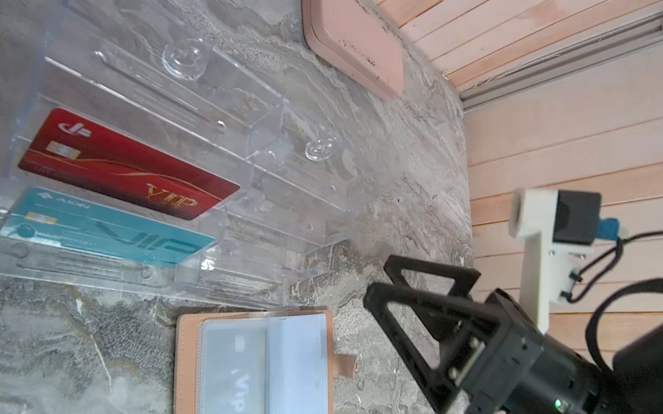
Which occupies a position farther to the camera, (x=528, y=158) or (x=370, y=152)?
(x=528, y=158)

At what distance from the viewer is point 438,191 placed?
60.8cm

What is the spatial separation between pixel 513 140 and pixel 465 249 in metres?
0.255

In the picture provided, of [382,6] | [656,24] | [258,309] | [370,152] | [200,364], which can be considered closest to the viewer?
[200,364]

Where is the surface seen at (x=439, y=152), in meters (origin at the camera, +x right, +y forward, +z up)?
(0.187, 0.636, 0.083)

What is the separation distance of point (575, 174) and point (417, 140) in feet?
1.158

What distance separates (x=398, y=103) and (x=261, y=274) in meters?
0.338

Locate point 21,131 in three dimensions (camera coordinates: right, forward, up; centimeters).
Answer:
(-15.9, 20.1, 3.5)

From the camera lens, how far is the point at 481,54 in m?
0.699

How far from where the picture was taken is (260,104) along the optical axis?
1.091ft

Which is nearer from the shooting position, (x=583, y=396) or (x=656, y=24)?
(x=583, y=396)

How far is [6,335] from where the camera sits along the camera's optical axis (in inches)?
6.97

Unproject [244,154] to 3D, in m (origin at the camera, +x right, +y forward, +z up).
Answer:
(-0.071, 0.310, 0.038)

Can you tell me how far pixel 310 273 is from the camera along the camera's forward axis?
1.126 feet

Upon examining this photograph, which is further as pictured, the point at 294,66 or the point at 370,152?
the point at 370,152

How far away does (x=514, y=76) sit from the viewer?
0.750 metres

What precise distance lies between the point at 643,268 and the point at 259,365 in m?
0.687

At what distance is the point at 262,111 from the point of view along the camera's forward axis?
0.332 metres

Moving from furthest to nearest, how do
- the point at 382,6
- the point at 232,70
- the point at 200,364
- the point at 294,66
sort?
the point at 382,6 → the point at 294,66 → the point at 232,70 → the point at 200,364

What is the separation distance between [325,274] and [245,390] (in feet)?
0.441

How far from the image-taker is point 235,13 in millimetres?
329

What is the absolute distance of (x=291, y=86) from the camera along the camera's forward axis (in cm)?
36.7

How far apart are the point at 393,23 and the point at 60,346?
1.904ft
